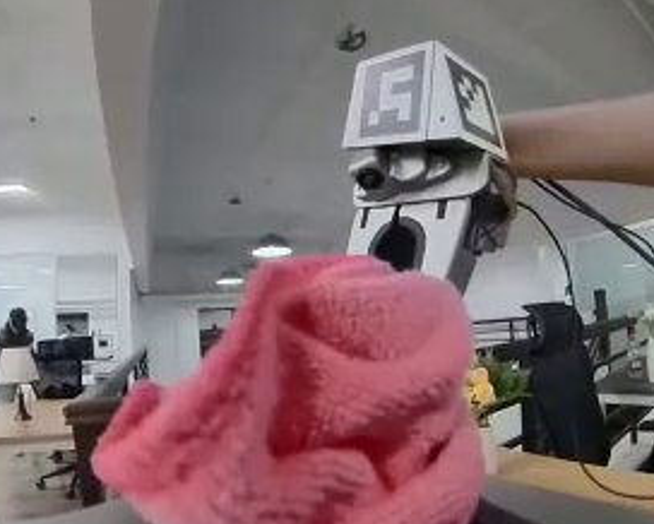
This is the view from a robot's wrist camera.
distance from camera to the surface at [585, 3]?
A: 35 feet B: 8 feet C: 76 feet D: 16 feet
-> B
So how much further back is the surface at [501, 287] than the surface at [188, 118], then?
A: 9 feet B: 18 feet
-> A
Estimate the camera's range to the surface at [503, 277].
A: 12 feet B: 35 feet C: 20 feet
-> C
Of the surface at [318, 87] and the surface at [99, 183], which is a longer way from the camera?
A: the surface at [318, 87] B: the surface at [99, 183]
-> B
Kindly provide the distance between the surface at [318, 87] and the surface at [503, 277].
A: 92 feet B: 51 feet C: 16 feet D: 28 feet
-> C
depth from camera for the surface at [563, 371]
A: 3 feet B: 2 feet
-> A
